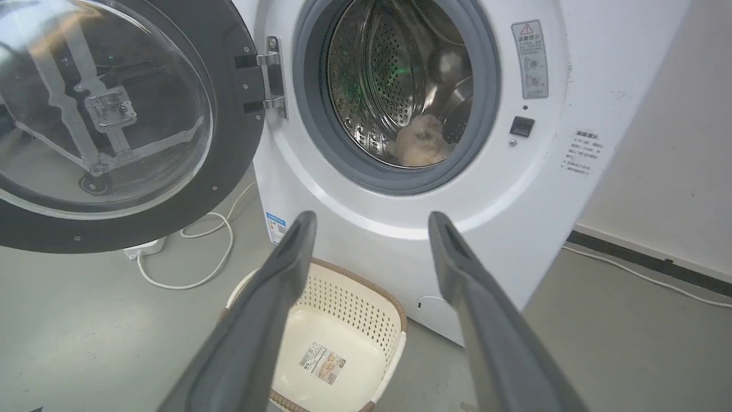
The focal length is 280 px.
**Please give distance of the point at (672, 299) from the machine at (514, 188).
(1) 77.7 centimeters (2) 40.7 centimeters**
(1)

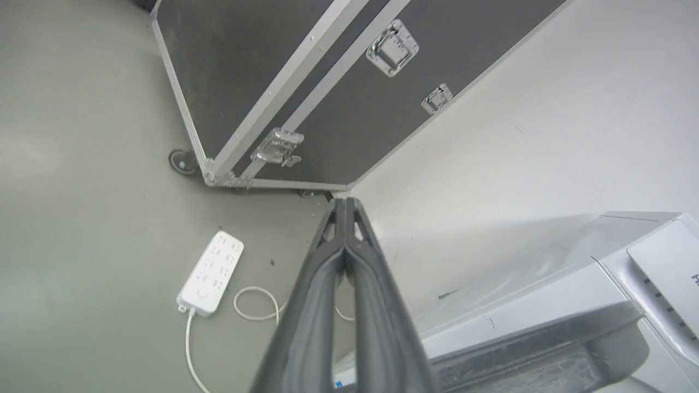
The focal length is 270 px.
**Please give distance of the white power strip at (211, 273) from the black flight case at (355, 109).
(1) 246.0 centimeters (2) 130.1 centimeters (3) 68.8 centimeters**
(3)

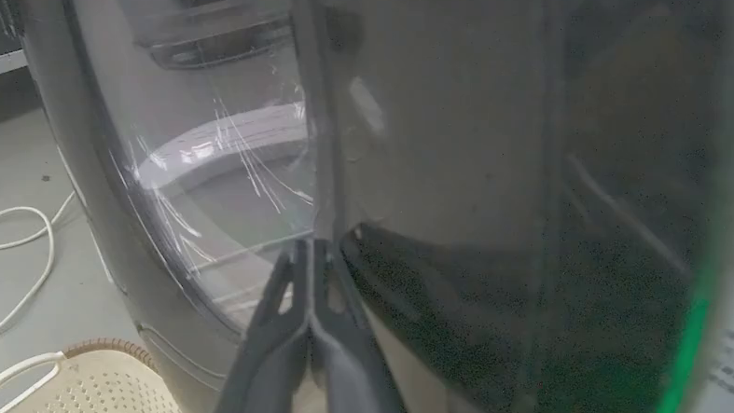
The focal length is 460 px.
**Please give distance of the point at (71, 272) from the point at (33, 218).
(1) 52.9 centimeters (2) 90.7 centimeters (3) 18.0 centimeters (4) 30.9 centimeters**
(3)

